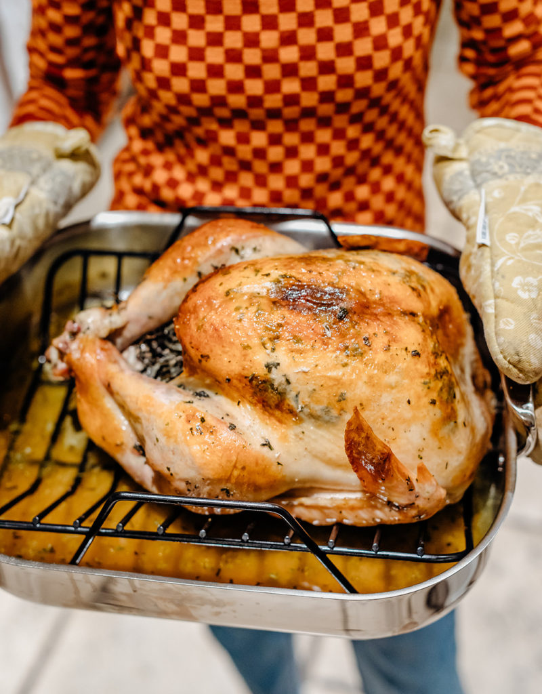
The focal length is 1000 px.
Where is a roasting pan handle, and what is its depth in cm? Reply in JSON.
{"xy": [521, 412], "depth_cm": 73.9}
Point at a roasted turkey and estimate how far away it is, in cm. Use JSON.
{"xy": [290, 379], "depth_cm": 75.0}
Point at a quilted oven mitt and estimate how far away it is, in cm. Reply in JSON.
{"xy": [498, 234], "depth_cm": 78.5}
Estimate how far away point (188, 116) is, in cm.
93.7
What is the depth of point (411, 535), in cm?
77.7
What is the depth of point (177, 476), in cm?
76.7
